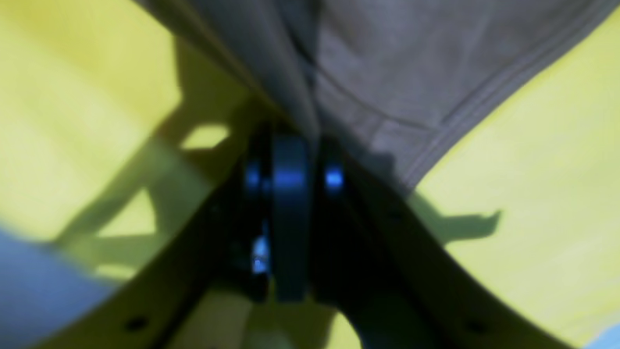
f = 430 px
(1) From where this photo was taken, how far away is the shirt @ <423, 5> in mm? Tell me briefly.
Solution: 118 mm.
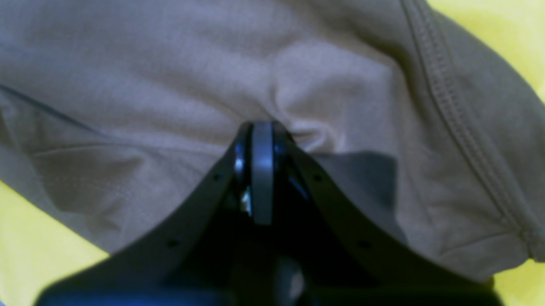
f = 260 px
(2) From where this photo was taken, how far away is the taupe fabric @ <152, 74> in mm? Tell me briefly.
Solution: 103 mm.
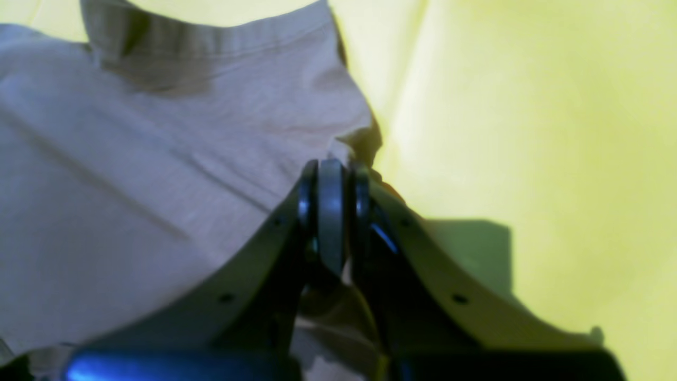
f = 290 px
(3) From where this photo was taken, how far away is pixel <596, 41> in mm? Tell me briefly.
Solution: 154 mm.
